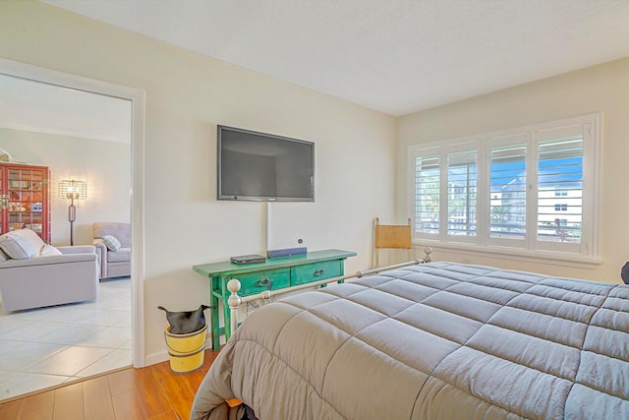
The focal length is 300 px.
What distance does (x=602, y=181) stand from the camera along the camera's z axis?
2598mm

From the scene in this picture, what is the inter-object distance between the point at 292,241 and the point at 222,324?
100cm

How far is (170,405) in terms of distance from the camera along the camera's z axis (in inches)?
73.0

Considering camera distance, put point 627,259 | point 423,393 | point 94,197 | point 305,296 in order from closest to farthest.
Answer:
point 423,393 → point 305,296 → point 627,259 → point 94,197

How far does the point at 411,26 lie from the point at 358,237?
232 centimetres

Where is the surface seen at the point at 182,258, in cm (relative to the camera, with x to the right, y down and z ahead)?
(-107, 39, 246)

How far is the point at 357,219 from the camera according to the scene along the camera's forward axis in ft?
12.3

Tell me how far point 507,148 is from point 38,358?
4641mm

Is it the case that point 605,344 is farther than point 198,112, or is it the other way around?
point 198,112

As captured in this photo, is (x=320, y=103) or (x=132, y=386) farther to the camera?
(x=320, y=103)

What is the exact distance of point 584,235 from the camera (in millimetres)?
2688

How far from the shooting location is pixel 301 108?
10.4ft

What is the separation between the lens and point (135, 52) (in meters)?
2.23

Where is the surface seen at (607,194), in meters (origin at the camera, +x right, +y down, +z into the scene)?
(2.50, -0.13, 2.58)

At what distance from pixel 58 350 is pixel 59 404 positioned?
35.4 inches

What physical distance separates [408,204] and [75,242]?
5.76m

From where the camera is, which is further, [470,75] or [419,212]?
[419,212]

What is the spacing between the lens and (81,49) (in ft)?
6.68

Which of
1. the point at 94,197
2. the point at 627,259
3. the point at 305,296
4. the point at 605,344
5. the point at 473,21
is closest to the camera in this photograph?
the point at 605,344

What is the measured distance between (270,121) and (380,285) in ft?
6.61

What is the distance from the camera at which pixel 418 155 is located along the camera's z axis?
3955 mm

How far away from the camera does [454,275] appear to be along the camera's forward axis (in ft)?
5.93

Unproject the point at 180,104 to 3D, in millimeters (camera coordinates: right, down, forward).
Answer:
(-1079, -846, 2434)
